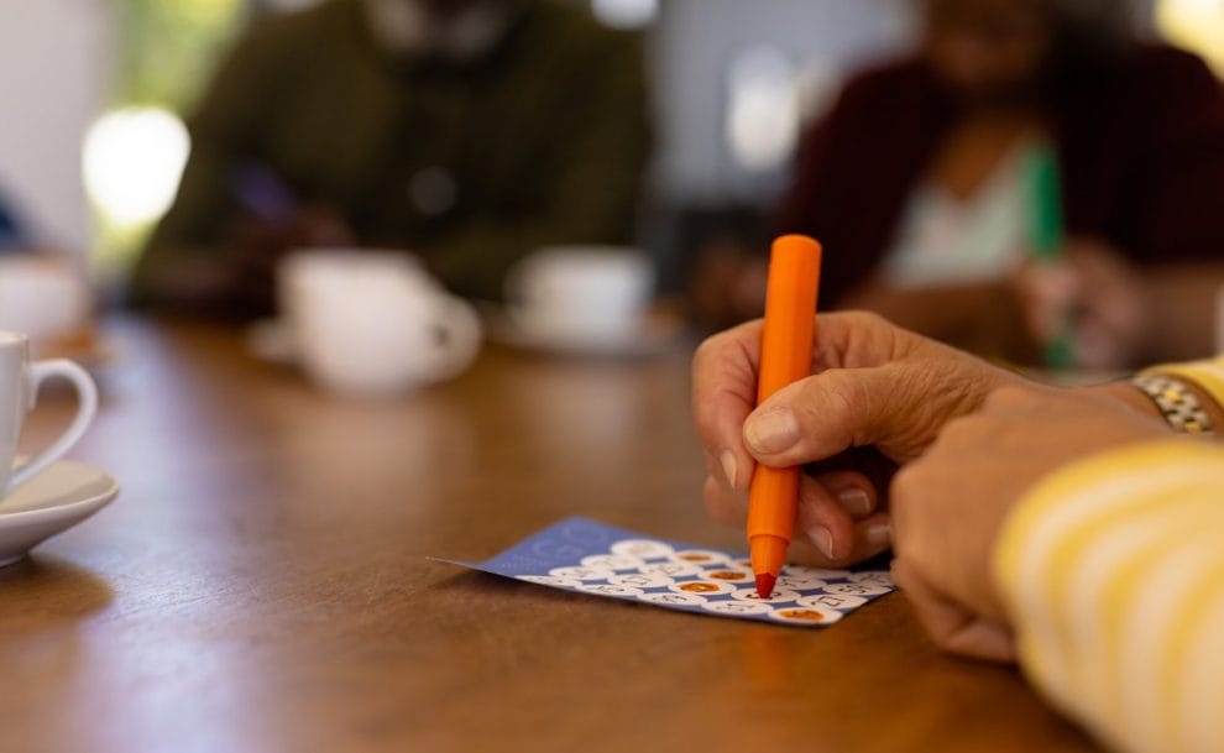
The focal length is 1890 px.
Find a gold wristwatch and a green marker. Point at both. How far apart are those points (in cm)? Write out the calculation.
Gold wristwatch: pixel (1176, 403), depth ~ 65.7 cm
Green marker: pixel (1047, 239), depth ~ 130.8 cm
Offset in the image plane ~ 14.8 cm
Depth offset = 130.8 - 65.7 = 65.1 cm
Distance = sqrt(offset in the image plane**2 + depth offset**2) = sqrt(14.8**2 + 65.1**2) = 66.8 cm
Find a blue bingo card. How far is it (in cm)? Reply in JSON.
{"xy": [680, 576], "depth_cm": 62.8}
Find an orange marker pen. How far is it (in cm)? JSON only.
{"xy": [775, 376], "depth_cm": 61.7}
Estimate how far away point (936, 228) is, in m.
1.642
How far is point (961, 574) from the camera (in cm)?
53.0
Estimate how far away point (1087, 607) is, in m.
0.480
